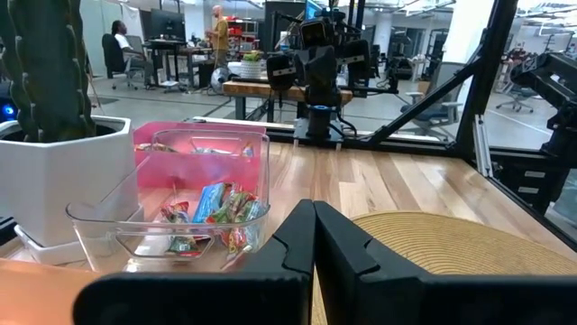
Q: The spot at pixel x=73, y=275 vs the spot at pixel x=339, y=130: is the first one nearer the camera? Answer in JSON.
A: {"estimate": true}
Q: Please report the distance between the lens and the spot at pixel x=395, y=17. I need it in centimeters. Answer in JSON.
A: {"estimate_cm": 429.0}
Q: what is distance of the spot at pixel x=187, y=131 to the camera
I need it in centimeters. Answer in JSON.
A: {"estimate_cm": 65.1}
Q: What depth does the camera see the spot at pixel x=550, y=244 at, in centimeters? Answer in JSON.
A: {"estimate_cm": 41.9}
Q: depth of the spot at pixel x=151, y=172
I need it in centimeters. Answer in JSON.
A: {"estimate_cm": 48.4}
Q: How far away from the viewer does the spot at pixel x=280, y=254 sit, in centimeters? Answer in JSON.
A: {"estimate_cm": 6.5}
